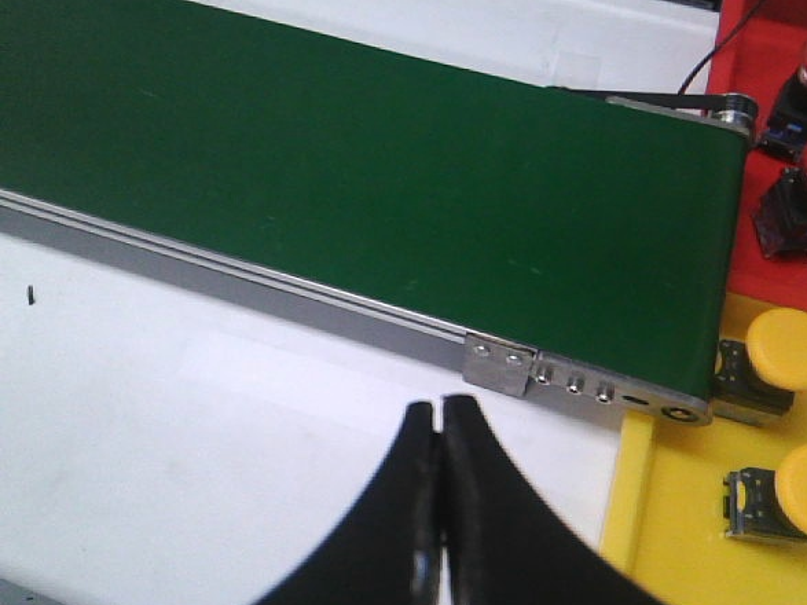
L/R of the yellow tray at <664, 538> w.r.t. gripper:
right
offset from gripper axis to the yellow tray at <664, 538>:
right 10.8 centimetres, then down 17.1 centimetres
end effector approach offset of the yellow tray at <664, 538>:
17.0 centimetres
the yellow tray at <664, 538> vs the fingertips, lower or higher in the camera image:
lower
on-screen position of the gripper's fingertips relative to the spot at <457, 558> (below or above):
above
